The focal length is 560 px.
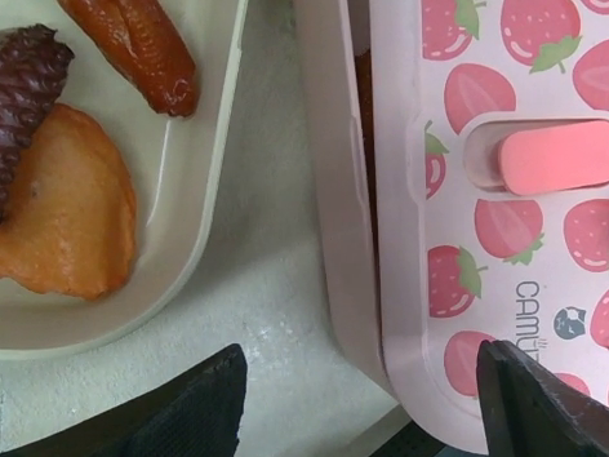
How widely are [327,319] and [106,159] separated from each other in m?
0.096

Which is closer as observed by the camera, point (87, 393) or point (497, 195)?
point (497, 195)

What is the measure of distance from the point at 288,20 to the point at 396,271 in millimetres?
96

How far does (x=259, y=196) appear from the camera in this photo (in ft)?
0.646

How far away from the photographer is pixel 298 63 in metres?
0.196

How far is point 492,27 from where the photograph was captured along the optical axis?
0.472ft

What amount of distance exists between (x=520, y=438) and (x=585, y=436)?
37 millimetres

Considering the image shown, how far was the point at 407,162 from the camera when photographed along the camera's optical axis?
0.150 meters

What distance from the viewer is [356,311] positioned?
0.177 meters

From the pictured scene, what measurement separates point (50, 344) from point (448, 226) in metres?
0.104

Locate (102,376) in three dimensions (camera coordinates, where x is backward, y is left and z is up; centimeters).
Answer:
(-18.6, 6.3, -4.7)

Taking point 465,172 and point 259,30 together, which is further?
point 259,30

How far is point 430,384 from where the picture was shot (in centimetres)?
15.9

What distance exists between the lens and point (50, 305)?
0.543ft

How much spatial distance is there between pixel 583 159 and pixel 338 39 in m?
0.076

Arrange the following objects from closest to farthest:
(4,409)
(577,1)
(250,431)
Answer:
(577,1) < (4,409) < (250,431)

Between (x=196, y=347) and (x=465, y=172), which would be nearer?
(x=465, y=172)

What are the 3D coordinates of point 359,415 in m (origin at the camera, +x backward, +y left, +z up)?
(-0.223, -0.023, -0.076)

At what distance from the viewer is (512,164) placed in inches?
5.67

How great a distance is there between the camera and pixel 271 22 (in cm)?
19.2

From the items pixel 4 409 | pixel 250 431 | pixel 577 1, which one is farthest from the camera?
pixel 250 431

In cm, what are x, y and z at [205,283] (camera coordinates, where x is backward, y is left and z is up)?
(-19.4, 3.2, -1.9)

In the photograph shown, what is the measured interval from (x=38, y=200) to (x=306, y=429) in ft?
0.411
